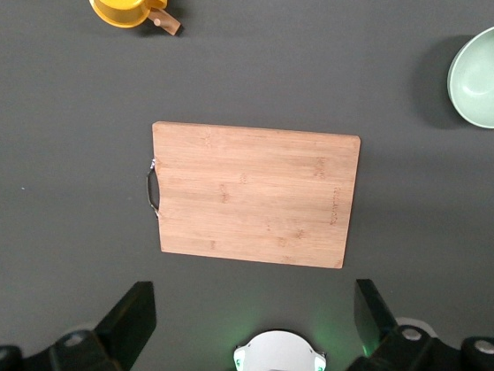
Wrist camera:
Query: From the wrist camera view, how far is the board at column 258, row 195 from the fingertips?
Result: 40.9 cm
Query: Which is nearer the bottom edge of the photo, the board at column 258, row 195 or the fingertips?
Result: the fingertips
